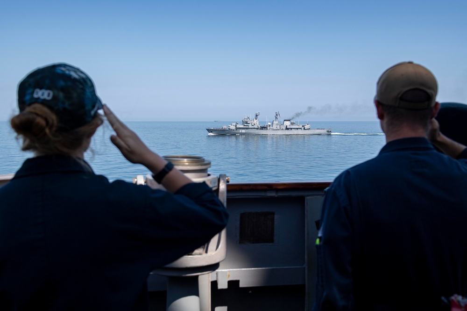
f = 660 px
1. what depth is the camouflage baseball cap at (60, 93) at
In m, please. Roughly is fine. Leave out the unit.
1.6
2. what depth is the uniform collar at (52, 165) at
In m, please. Roughly is fine. Leave out the unit.
1.6
3. what depth is the tan baseball cap at (405, 83) at
In m, please. Roughly is fine. Leave out the unit.
2.0
4. what depth is the spot at (1, 264) at
In m, please. Roughly is fine. Leave out the unit.
1.6
5. what depth is the spot at (17, 249) at
In m, please. Roughly is fine. Leave out the unit.
1.6
6. what depth is the spot at (95, 242) at
In m, please. Roughly is fine. Leave out the unit.
1.6
7. Work out how far the spot at (181, 185) is from the camera's viewpoint. In m, please. Roughly is fine. Leave out the unit.
1.8
8. What distance separates the uniform collar at (52, 165) from the camouflage baseball cap at (60, 93)? In m, please. Roughly is fine. Leave out the unit.
0.2
